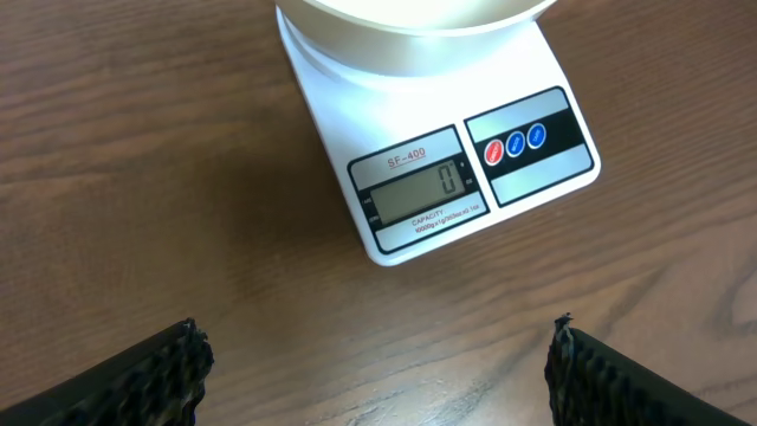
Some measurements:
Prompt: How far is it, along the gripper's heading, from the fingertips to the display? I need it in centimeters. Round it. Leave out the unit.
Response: 13

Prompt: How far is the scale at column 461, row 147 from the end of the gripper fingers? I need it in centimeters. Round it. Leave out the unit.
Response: 15

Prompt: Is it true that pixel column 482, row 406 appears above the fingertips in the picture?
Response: no

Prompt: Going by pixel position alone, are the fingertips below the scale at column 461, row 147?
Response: yes

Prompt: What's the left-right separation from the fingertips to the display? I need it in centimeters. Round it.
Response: right by 3

